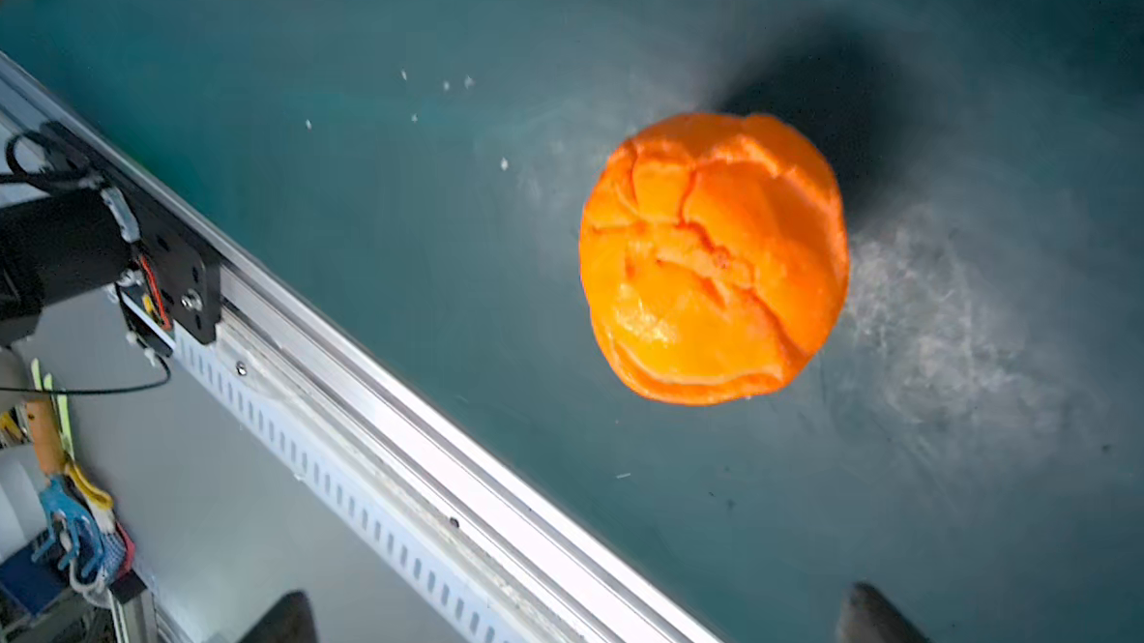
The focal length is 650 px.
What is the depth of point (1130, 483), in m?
0.17
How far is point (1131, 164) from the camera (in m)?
0.15
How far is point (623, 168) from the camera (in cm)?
16.1
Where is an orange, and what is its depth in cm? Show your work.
Position in the image: (712, 223)
Opposite edges: (582, 277), (846, 236)
Size in pixels = √((846 - 582)² + (277 - 236)²) = 267 px
True size ≈ 6.3 cm
Depth = focal length × true size / size in pixels = 650 × 6.3 / 267 = 15.3 cm
